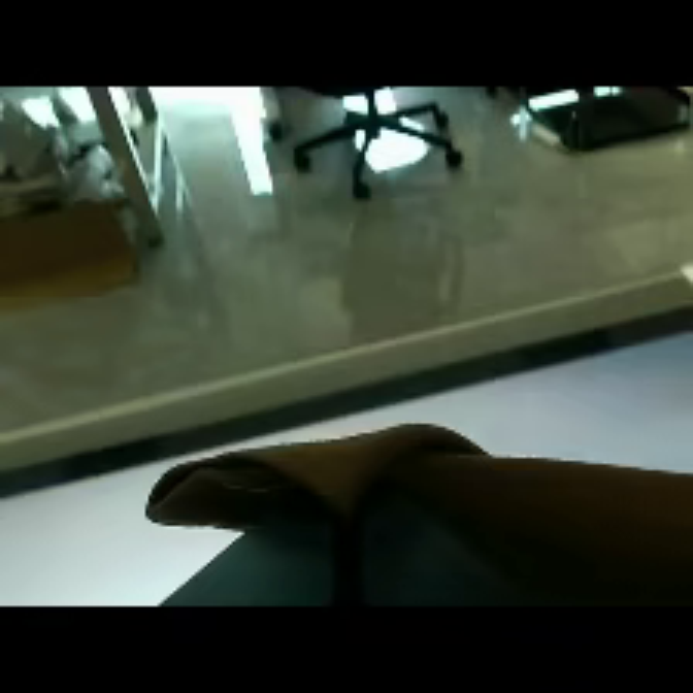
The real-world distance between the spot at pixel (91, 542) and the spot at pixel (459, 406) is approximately 429 mm.
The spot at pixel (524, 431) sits 793 mm from the camera.
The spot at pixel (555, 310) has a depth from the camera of 932 mm.
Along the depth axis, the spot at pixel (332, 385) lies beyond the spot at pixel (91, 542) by 123 mm.
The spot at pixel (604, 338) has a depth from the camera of 884 mm.
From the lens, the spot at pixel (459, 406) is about 843 mm away.
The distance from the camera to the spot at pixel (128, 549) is 774 mm.
